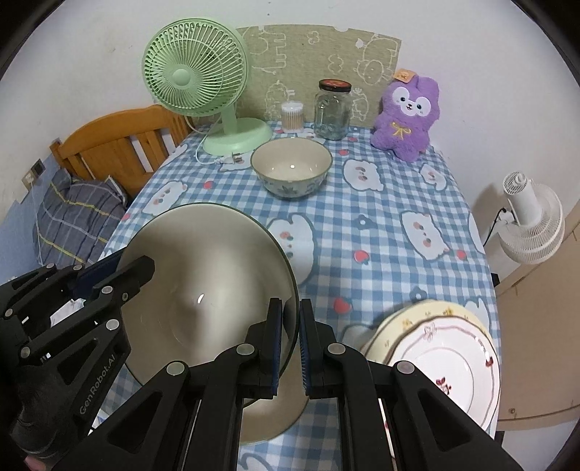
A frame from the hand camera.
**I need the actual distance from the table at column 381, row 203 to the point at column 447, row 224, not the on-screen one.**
That's roughly 13.9 cm.

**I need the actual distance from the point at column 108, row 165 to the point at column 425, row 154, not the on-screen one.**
That's roughly 115.6 cm.

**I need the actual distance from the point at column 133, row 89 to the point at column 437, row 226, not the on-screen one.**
That's roughly 88.8 cm.

